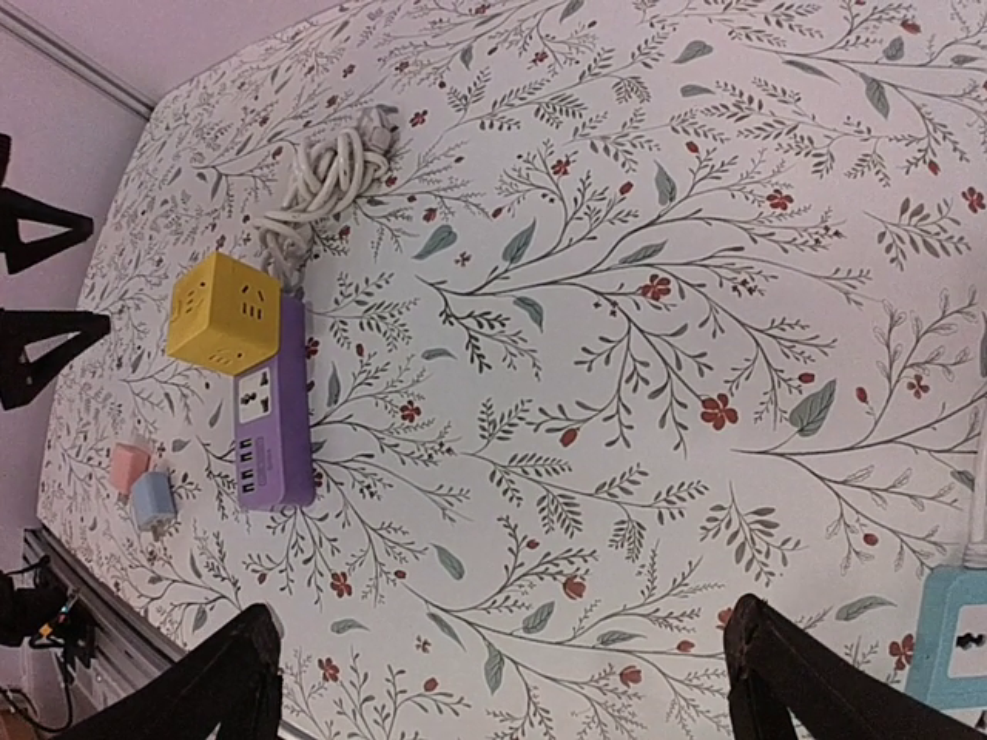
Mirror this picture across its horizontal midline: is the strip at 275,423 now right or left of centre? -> Left.
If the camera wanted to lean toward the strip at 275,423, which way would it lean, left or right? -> Left.
